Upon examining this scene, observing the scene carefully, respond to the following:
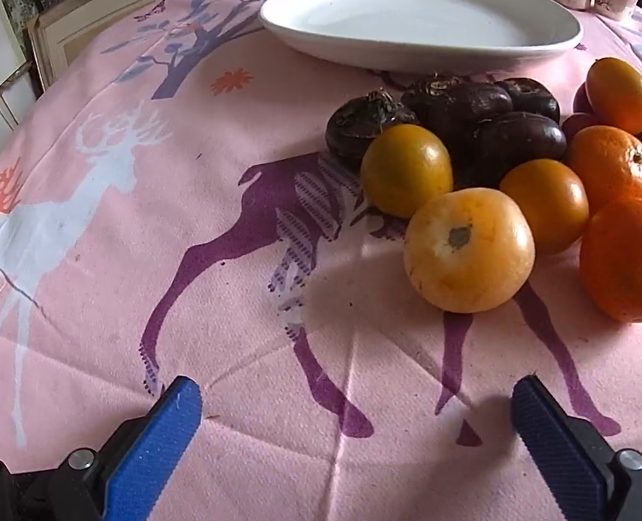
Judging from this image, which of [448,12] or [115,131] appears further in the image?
[448,12]

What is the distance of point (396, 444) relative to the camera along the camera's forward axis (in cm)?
10.3

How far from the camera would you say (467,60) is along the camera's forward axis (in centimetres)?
17.2

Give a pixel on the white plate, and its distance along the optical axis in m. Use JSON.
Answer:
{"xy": [421, 20], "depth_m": 0.267}

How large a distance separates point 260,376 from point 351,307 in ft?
0.133

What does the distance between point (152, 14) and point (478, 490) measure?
663mm

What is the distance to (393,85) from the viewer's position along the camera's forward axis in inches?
8.43

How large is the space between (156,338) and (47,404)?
0.066m

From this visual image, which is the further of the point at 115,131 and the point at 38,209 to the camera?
the point at 115,131

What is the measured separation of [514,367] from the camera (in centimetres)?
11.0

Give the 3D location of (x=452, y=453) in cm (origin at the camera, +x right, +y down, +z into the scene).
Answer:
(3.9, 5.8, 9.8)

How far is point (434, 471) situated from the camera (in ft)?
0.313

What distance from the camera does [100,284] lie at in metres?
0.159

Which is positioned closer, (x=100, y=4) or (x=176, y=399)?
(x=176, y=399)

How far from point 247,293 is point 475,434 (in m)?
0.096

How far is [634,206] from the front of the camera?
9.4 cm

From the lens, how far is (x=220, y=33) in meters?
0.320

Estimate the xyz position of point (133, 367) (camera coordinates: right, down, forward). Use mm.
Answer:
(-75, 41, 132)
